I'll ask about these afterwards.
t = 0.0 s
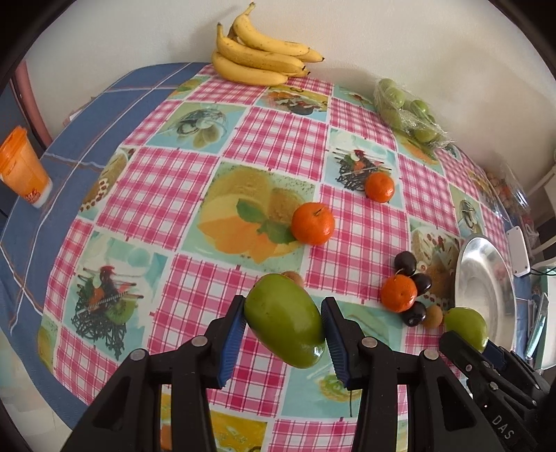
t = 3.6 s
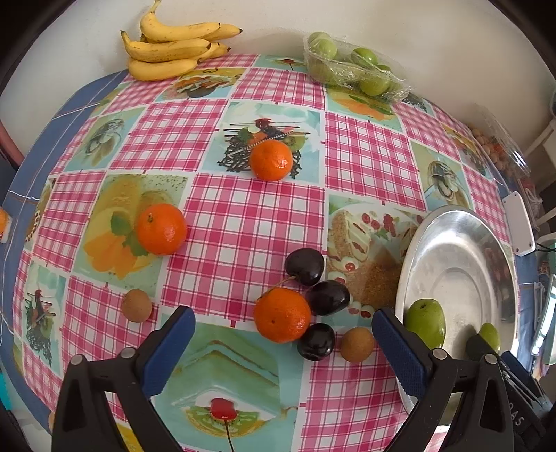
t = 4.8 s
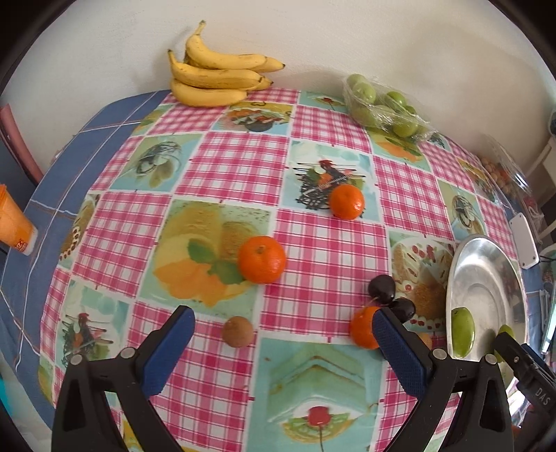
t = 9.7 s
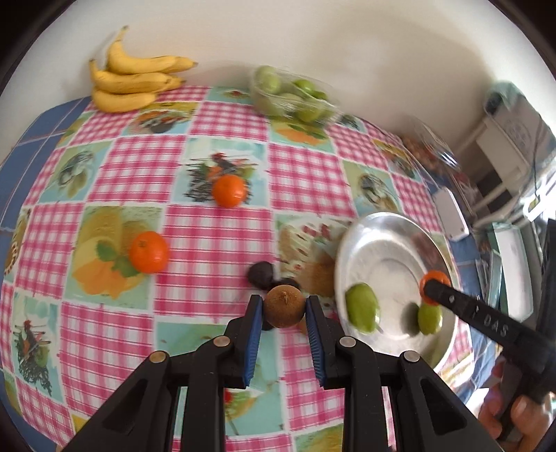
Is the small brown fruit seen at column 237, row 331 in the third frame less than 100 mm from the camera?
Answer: no
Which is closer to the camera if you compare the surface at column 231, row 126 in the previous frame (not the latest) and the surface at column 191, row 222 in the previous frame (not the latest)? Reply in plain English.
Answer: The surface at column 191, row 222 in the previous frame (not the latest) sits closer.
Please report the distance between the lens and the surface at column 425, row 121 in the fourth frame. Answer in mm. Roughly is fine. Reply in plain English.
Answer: 438 mm or so.
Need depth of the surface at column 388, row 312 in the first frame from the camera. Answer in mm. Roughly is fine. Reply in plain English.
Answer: 191 mm, roughly.
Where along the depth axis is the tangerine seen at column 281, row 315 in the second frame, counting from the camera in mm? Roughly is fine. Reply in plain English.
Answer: Its depth is about 122 mm.
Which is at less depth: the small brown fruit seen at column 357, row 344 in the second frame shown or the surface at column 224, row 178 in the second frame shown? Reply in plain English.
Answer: That's the small brown fruit seen at column 357, row 344 in the second frame shown.
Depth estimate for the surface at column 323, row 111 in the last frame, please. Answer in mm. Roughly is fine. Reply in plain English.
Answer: The camera is 329 mm from the surface at column 323, row 111 in the last frame.
